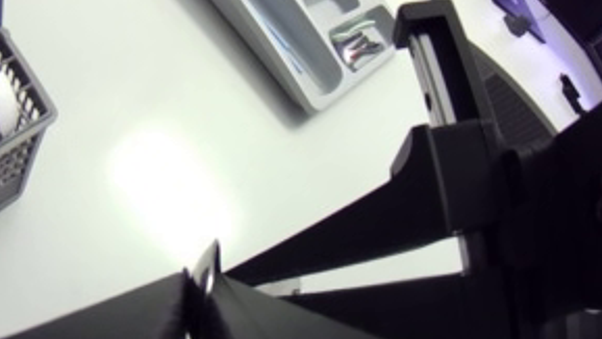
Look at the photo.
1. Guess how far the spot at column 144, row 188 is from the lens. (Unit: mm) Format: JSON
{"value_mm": 357}
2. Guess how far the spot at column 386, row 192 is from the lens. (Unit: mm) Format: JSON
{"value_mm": 127}
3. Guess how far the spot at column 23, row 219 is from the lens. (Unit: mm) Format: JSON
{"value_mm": 287}
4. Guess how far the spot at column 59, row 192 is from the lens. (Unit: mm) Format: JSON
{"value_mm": 312}
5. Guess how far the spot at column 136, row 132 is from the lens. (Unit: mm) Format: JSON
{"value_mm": 373}
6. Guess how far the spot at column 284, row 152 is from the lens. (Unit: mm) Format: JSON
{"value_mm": 467}
